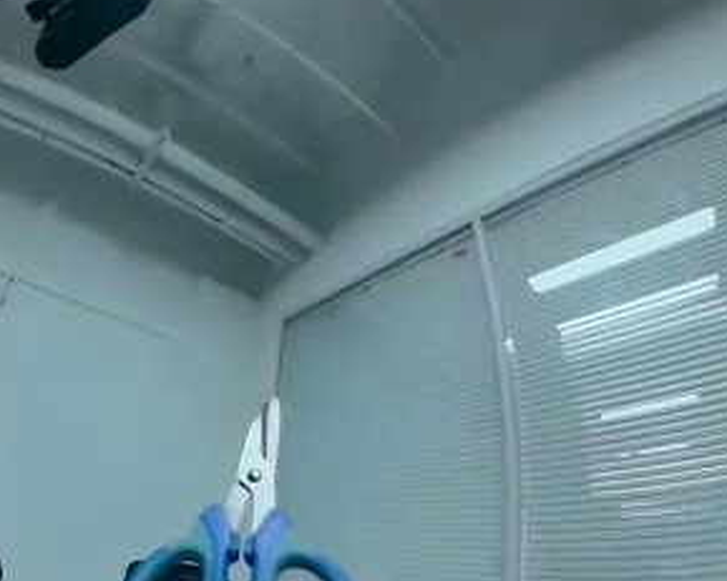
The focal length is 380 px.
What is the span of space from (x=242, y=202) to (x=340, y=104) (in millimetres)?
937

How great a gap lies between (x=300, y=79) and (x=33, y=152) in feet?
4.936

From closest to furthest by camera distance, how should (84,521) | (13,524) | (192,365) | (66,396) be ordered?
(13,524) → (84,521) → (66,396) → (192,365)

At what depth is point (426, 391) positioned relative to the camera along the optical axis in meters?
1.271

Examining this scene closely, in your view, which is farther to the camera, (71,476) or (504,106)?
(504,106)

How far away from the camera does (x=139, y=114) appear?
1.957 m

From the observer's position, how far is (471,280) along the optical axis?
137.1 centimetres

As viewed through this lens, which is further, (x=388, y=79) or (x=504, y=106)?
(x=388, y=79)

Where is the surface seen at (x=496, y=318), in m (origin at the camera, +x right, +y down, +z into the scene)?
(0.412, 0.074, 1.236)

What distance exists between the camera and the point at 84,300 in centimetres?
142.7

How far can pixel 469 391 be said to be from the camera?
117.9 cm

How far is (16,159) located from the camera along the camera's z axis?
142.8cm

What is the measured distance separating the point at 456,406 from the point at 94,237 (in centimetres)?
176.4

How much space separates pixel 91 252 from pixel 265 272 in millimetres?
1042

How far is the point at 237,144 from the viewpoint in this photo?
228.3 cm

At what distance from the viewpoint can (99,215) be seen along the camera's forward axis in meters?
1.672

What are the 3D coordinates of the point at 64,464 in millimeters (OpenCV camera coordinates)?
(-1141, 638, 1053)

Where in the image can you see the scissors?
[257,466]
